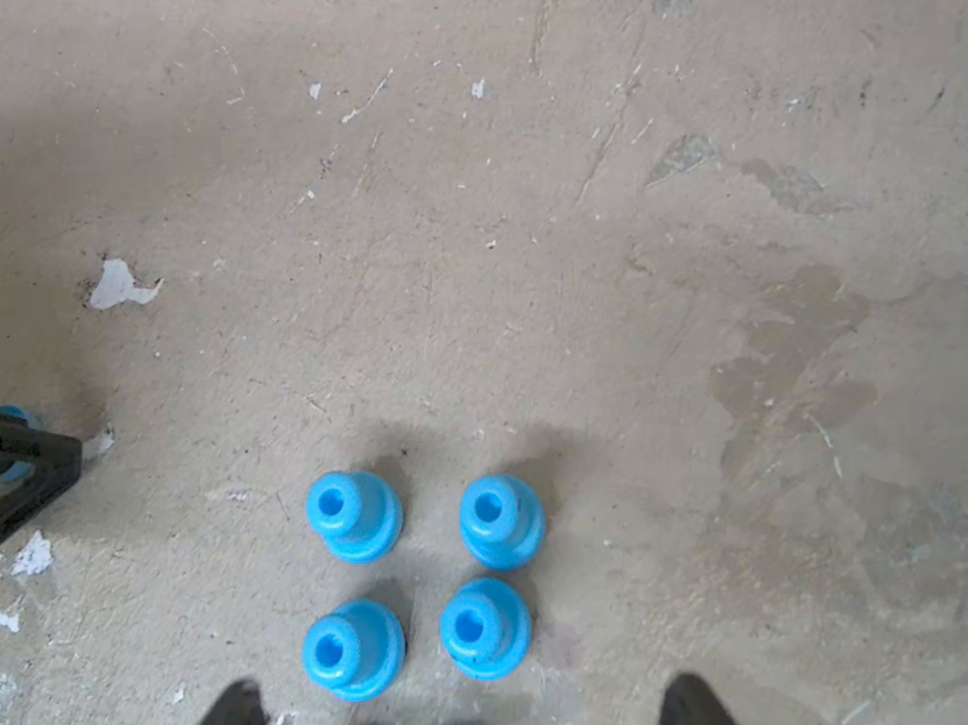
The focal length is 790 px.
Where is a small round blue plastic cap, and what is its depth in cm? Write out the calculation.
Location: (488, 618)
Opposite edges: (454, 663), (520, 597)
Size in the image = √((520 - 454)² + (663 - 597)²) = 93 px
True size ≈ 2.7 cm
Distance from the camera = focal length × true size / size in the image = 790 × 2.7 / 93 = 22.9 cm
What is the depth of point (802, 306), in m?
0.261
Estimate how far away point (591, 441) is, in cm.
25.8
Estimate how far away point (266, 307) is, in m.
0.301
